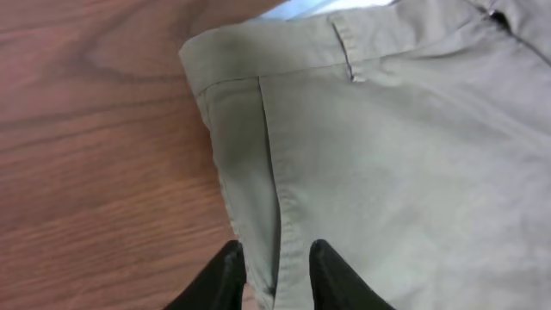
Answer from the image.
Q: In three-dimensional space, how far apart are the shorts seen at (404, 155) and pixel (162, 167) in centimetres?
A: 17
Q: How far from the camera would you say pixel (197, 208) is in centimetres?
A: 20
Q: What distance is there between pixel (415, 175) and pixel (305, 269) in centimetres?
A: 10
Q: At what distance from the camera does the shorts seen at (404, 155) appear in centimetres?
A: 20
Q: Not the pixel distance, the real one: how far is pixel (269, 87) from pixel (358, 195) in centimetres?
A: 10
Q: Pixel (358, 195) — depth in centimetres?
A: 19
